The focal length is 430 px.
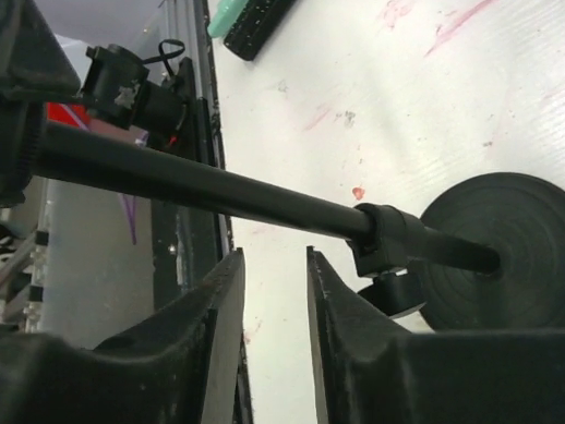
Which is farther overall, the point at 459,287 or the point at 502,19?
the point at 502,19

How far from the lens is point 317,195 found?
15.26 inches

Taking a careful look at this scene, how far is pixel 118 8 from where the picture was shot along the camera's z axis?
0.749 meters

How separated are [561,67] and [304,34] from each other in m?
0.264

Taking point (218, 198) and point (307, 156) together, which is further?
point (307, 156)

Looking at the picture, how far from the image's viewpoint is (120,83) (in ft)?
1.633

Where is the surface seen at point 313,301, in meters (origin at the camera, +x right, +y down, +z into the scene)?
(0.007, 0.021, 0.100)

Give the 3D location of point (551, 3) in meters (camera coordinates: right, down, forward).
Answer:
(0.181, -0.140, 0.278)

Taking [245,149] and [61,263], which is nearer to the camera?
[245,149]

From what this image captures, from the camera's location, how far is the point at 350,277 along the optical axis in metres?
0.342

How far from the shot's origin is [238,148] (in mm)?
492

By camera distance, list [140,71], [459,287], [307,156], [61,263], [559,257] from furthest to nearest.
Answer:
[61,263]
[140,71]
[307,156]
[459,287]
[559,257]

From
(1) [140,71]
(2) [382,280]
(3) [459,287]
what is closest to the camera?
(2) [382,280]

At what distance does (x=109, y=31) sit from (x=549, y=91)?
758 mm

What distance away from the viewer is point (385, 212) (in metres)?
0.164

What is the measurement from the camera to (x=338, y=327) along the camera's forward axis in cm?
8.2

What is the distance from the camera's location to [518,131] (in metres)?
0.275

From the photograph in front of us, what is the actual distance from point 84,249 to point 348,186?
1.790ft

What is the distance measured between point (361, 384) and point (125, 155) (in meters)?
0.077

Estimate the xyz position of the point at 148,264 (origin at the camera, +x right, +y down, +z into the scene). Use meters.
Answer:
(-0.175, 0.069, 0.567)

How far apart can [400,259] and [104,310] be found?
22.52 inches

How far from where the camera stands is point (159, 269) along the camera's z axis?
54.6 cm

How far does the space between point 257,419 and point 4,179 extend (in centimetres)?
34.9
